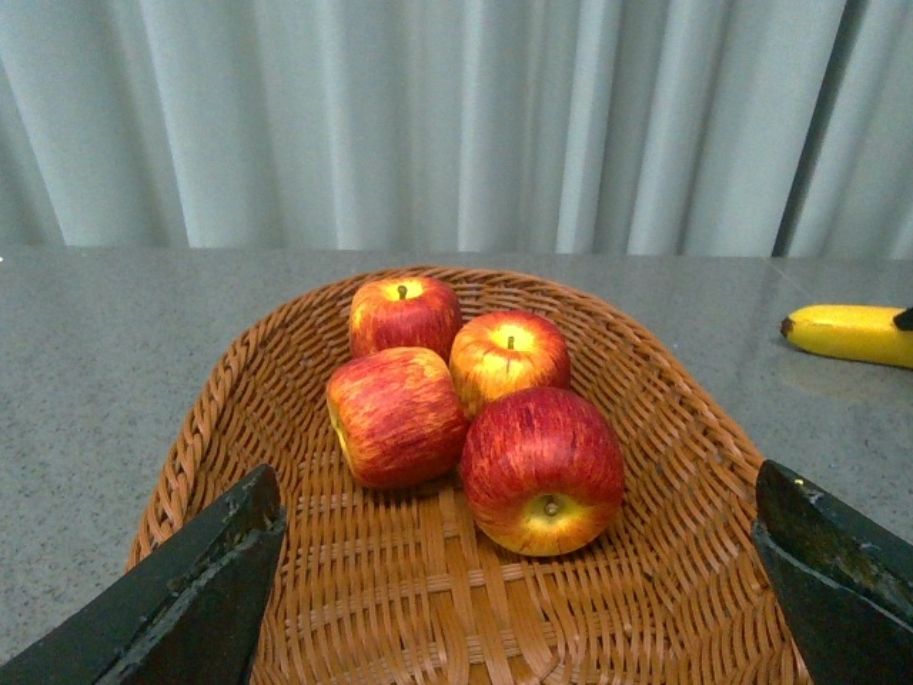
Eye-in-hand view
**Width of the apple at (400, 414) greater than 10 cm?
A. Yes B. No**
B

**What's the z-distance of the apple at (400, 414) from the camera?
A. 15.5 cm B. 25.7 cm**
B

